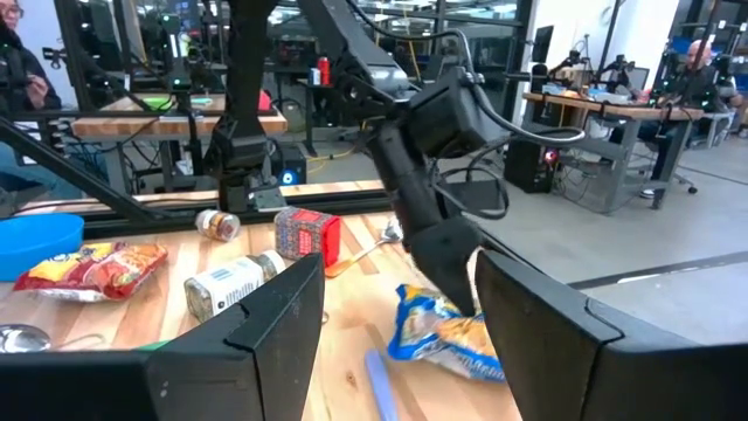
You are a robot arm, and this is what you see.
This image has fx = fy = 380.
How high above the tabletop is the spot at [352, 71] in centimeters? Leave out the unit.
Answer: 25.9
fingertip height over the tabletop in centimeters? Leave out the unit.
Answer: 22.7
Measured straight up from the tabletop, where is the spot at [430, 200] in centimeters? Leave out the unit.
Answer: 14.6
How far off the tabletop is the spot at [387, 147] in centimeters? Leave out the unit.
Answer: 19.1
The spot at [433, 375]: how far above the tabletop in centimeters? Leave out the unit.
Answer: 0.0
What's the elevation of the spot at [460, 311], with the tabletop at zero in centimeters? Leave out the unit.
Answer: 4.7
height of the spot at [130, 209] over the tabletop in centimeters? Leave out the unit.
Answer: 3.9
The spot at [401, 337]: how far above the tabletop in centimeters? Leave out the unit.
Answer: 1.9
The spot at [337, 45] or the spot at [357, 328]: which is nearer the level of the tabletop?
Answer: spot at [357, 328]
